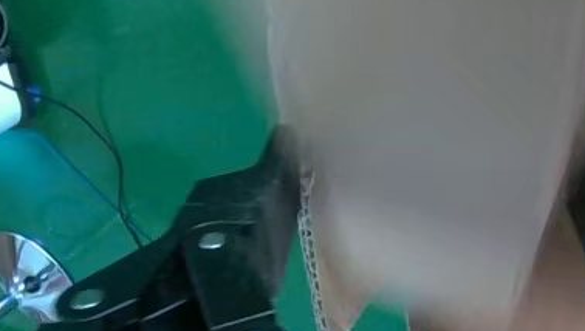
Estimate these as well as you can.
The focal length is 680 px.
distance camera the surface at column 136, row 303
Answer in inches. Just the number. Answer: 4.5
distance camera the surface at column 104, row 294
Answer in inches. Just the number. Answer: 4.6
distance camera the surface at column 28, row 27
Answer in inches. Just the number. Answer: 62.8
